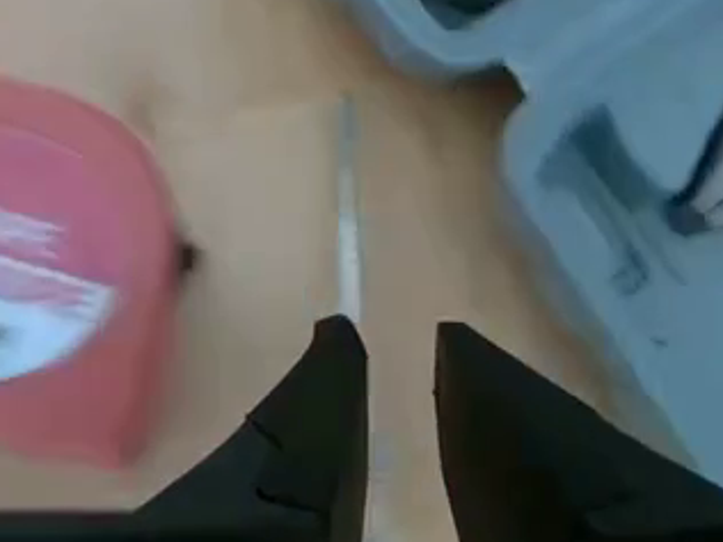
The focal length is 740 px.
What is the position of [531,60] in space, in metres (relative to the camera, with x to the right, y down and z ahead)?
(0.032, -0.040, 0.138)

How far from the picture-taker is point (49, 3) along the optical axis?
0.14m

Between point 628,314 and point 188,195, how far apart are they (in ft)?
0.29

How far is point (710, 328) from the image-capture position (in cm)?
15.3

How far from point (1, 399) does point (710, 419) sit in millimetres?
130

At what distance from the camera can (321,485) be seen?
0.201 ft

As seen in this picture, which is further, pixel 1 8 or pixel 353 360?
pixel 1 8

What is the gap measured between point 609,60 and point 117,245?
97mm

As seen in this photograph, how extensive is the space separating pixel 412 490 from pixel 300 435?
8.2cm

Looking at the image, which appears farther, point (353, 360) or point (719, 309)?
point (719, 309)

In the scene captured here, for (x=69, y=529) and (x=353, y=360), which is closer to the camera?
(x=69, y=529)

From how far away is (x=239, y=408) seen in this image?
14.1 cm

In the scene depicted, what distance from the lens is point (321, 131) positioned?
152 mm

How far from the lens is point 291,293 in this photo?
146mm

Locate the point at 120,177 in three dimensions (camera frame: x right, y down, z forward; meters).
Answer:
(-0.040, -0.016, 0.123)

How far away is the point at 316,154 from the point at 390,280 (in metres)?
0.03

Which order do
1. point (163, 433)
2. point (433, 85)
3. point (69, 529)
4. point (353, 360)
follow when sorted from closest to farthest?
1. point (69, 529)
2. point (353, 360)
3. point (163, 433)
4. point (433, 85)

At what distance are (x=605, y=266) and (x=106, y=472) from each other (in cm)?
10.1

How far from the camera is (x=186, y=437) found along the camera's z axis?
0.14m

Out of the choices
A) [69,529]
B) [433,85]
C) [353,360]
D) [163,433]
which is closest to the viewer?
[69,529]

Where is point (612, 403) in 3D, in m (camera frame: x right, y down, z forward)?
(0.052, 0.027, 0.157)

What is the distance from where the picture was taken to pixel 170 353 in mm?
140

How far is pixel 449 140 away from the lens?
0.16 meters
